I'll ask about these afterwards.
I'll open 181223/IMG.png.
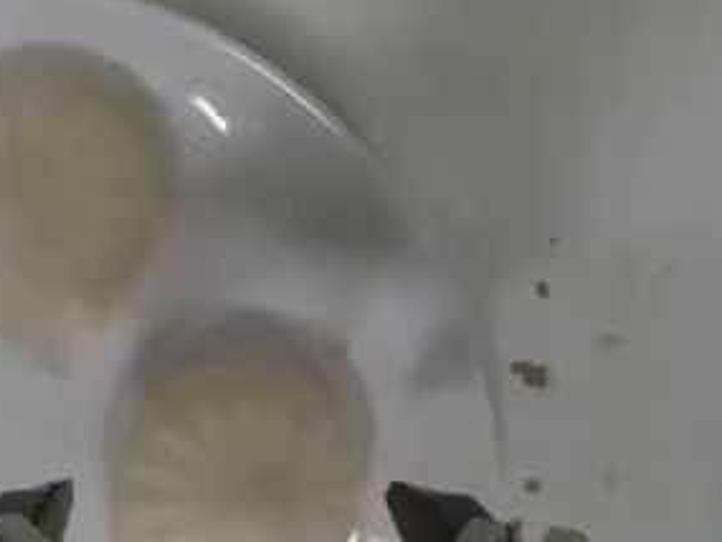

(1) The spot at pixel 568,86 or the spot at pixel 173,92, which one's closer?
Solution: The spot at pixel 173,92
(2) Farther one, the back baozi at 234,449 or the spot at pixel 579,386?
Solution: The spot at pixel 579,386
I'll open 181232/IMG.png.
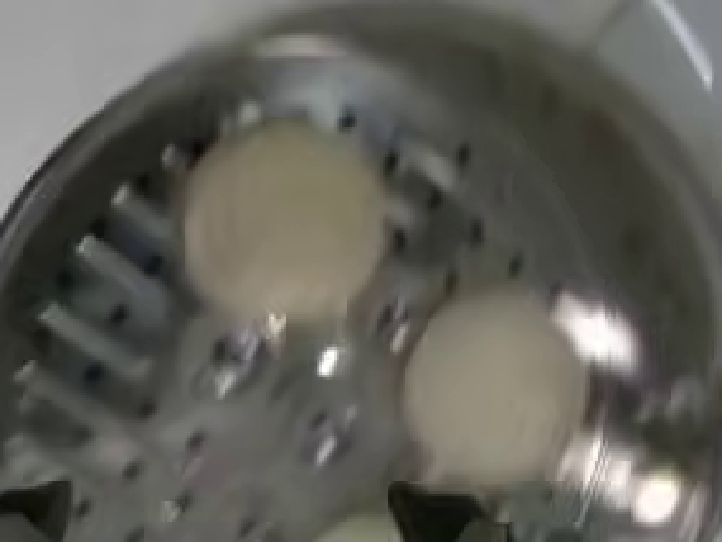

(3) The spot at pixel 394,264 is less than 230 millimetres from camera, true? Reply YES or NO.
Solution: NO
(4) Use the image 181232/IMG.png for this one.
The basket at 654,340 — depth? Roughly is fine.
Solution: Approximately 370 millimetres
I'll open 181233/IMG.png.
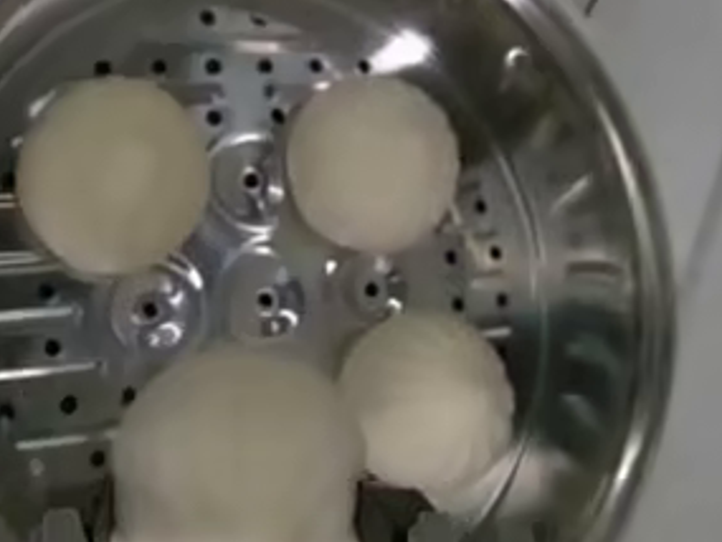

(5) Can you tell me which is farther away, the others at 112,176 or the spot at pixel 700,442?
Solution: The spot at pixel 700,442
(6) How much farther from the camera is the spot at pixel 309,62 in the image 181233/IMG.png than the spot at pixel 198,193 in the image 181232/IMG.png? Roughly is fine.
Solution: 78 millimetres
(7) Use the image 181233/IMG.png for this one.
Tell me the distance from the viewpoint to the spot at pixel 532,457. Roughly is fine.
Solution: Approximately 373 millimetres
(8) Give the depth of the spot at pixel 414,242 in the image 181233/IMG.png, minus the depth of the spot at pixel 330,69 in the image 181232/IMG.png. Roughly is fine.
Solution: 60 millimetres
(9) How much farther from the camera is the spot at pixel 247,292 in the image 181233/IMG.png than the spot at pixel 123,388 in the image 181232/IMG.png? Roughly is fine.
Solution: 51 millimetres
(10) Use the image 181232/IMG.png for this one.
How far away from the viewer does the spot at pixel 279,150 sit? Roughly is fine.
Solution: Approximately 316 millimetres
